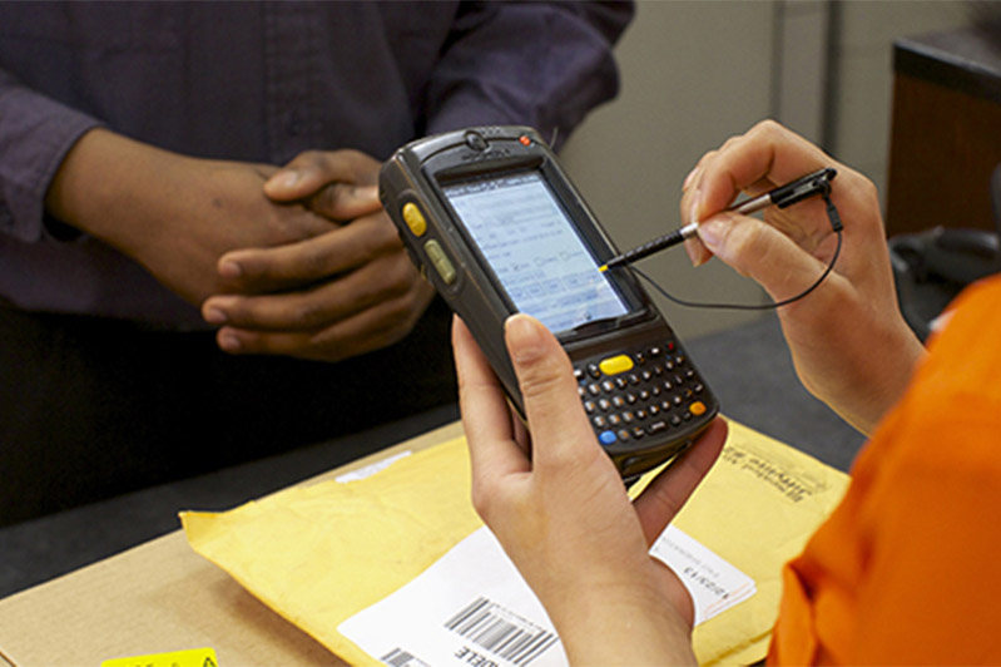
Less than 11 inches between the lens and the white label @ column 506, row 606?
no

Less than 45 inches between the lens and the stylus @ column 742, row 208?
yes

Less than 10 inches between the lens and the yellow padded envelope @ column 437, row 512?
no

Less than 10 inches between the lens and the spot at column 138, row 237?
no

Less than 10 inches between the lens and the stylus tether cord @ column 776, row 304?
no

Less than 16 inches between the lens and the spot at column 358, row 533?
no

